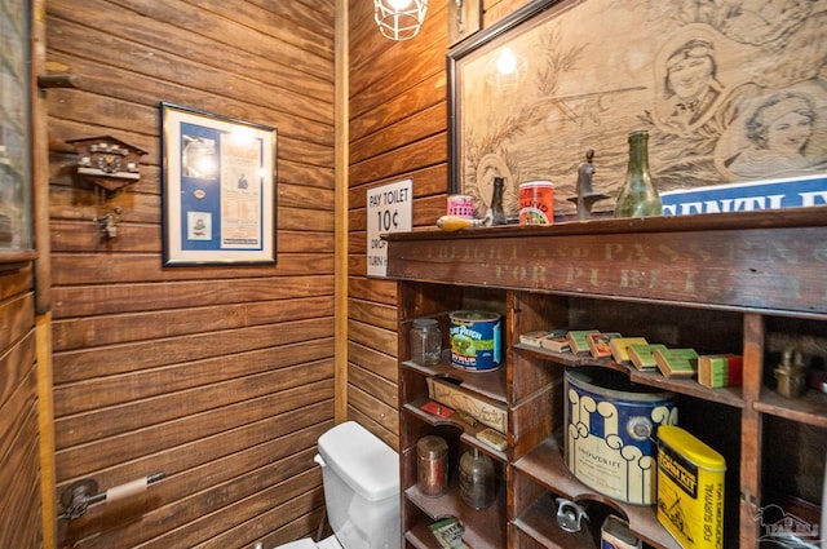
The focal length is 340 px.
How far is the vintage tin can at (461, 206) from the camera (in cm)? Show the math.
Edges: (446, 206), (473, 206)
Physical size ≈ 7.5 cm
Apparent size = 473 - 446 = 27 px
Distance = focal length * physical size / apparent size = 340 * 7.5 / 27 = 94.4 cm
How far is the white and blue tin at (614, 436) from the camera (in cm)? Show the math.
Edges: (622, 373), (623, 503)
Physical size ≈ 24.7 cm
Apparent size = sqrt((623 - 622)^2 + (503 - 373)^2) = 130 px
Distance = focal length * physical size / apparent size = 340 * 24.7 / 130 = 64.6 cm
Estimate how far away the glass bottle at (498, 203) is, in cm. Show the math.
Edges: (496, 176), (498, 225)
Physical size ≈ 13.5 cm
Apparent size = sqrt((498 - 496)^2 + (225 - 176)^2) = 49 px
Distance = focal length * physical size / apparent size = 340 * 13.5 / 49 = 93.7 cm
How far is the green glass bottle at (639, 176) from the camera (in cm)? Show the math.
Edges: (635, 131), (638, 218)
Physical size ≈ 16.3 cm
Apparent size = sqrt((638 - 635)^2 + (218 - 131)^2) = 87 px
Distance = focal length * physical size / apparent size = 340 * 16.3 / 87 = 63.7 cm
